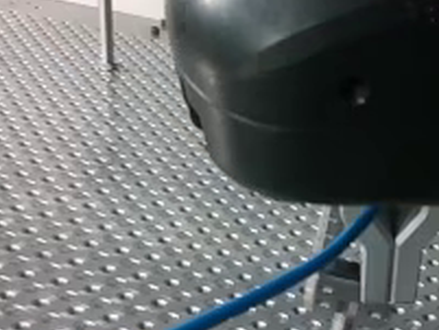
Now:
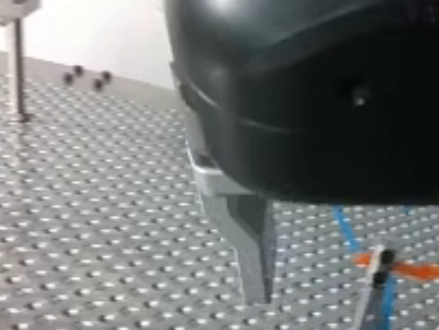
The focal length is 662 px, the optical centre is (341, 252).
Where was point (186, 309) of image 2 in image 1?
[236, 241]
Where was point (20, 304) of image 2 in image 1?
[94, 226]
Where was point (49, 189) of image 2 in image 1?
[129, 130]
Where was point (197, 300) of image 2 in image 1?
[247, 234]
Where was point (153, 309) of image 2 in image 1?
[207, 239]
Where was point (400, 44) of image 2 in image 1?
on the gripper
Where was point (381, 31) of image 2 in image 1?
on the gripper
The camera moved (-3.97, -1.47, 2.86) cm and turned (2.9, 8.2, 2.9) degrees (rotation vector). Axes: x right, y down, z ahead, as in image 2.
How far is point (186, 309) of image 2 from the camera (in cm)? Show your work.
Same point in image 1: (236, 241)
Lens distortion: small
With the camera's turn undone = (236, 241) rotated by (-2.9, -8.2, -2.9) degrees = (136, 283)
Disparity in x = 136 - 186 = -50 px
Pixels from centre = 136 - 341 = -205 px
Depth = (focal length * move right - pixels from centre * move ahead) / disparity = (662 * (-3.97) - (-205) * 2.86) / (-50) = (-2628.14 - (-586.3)) / (-50) = -2041.84 / (-50) = 40.8 cm
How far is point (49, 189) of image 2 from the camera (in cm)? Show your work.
Same point in image 1: (129, 130)
Lens distortion: small
With the camera's turn undone = (129, 130) rotated by (-2.9, -8.2, -2.9) degrees = (15, 172)
Disparity in x = 15 - 49 = -34 px
Pixels from centre = 15 - 341 = -326 px
Depth = (focal length * move right - pixels from centre * move ahead) / disparity = (662 * (-3.97) - (-326) * 2.86) / (-34) = (-2628.14 - (-932.36)) / (-34) = -1695.78 / (-34) = 49.9 cm
